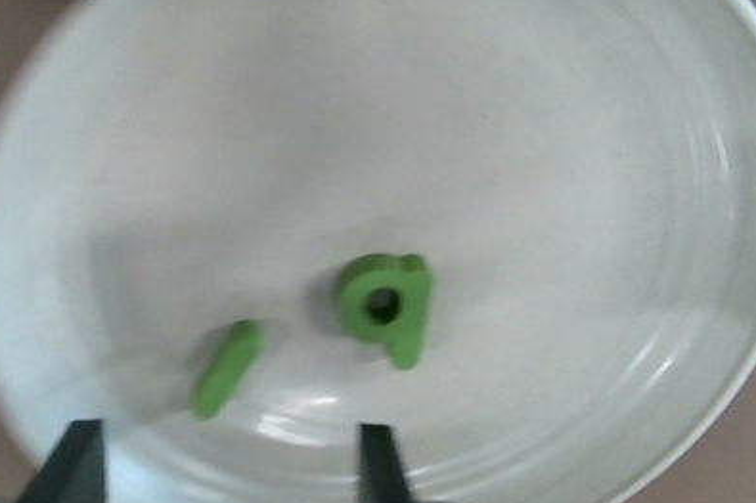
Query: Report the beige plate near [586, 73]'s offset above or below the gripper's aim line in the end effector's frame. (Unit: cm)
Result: Go 8.6 centimeters up.
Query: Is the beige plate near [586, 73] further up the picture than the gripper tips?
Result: Yes.
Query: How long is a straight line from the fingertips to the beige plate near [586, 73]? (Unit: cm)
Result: 12.2 centimeters away.
